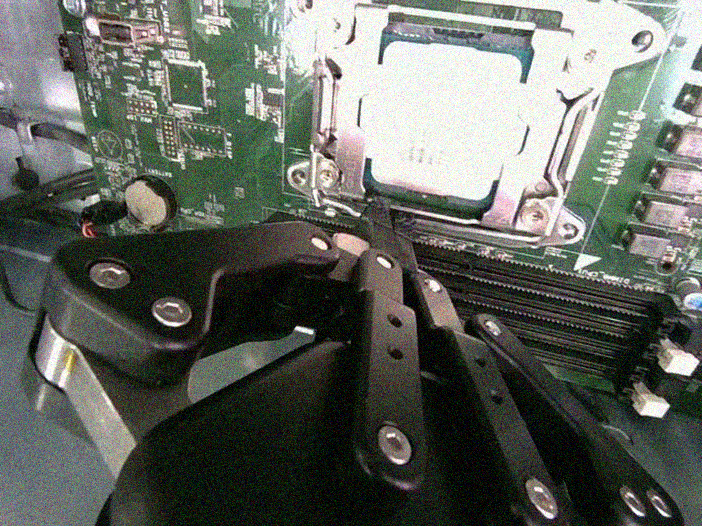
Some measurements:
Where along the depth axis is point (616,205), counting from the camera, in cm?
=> 13.3 centimetres
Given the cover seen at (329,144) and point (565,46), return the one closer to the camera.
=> point (565,46)
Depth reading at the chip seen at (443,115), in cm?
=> 12.8 centimetres
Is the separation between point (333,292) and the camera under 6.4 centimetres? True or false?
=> false
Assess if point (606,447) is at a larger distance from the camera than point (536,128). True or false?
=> false
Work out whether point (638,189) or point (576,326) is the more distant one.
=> point (576,326)
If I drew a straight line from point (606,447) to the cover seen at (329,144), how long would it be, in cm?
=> 11.3 centimetres
